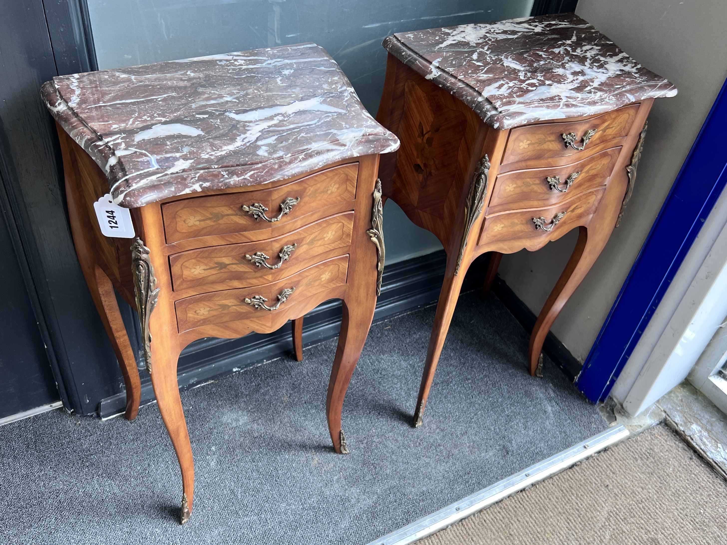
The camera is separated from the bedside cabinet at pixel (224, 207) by 1.30 meters.
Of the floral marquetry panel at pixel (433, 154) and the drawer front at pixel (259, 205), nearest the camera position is the drawer front.
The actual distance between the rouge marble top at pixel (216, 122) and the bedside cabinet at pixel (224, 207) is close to 0.13 meters.
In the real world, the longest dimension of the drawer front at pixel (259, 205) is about 0.29 meters.
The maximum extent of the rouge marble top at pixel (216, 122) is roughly 0.48 meters.
